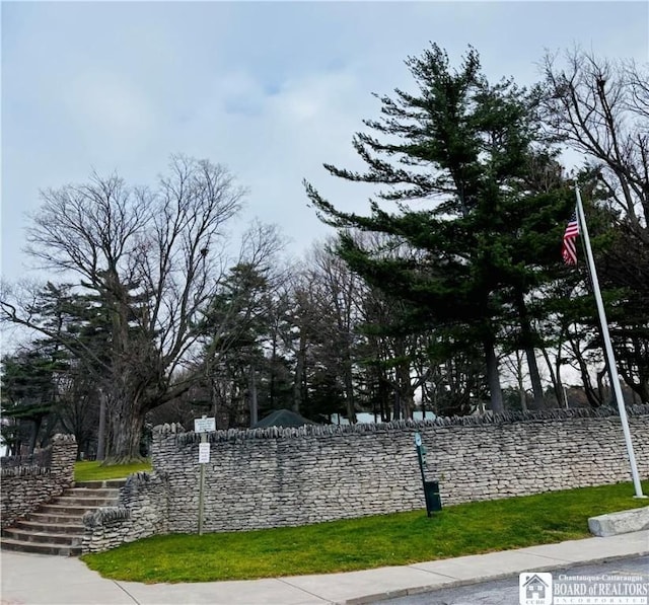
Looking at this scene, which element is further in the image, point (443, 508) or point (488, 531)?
point (443, 508)

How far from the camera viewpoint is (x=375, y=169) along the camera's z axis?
17.6m

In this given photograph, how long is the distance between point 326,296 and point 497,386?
1221cm

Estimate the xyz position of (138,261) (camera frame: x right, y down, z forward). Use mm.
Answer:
(-8380, -1827, 23141)

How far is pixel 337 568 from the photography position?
773 centimetres

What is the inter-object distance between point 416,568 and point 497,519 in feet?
10.9

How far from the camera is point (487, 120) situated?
53.1 feet

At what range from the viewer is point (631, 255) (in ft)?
58.9

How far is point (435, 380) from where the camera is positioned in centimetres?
2648

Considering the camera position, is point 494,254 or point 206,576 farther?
point 494,254

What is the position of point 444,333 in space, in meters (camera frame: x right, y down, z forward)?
(3.64, 0.95, 15.57)

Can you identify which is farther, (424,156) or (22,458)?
(22,458)

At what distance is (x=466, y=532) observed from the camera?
30.4 feet

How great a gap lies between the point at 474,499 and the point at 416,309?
6.02 meters

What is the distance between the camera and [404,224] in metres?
15.7

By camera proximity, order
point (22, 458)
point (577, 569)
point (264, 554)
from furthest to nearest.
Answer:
point (22, 458) → point (264, 554) → point (577, 569)

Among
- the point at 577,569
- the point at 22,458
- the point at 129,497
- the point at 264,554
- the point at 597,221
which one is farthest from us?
the point at 22,458

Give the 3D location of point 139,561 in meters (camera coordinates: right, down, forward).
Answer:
(-3.25, 4.56, 9.02)

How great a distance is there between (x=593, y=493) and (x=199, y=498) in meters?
9.28

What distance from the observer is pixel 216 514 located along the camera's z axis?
12.5 meters

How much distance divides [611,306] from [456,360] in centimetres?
1020

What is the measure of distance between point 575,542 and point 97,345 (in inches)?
1086

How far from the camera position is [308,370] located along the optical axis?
33562 mm
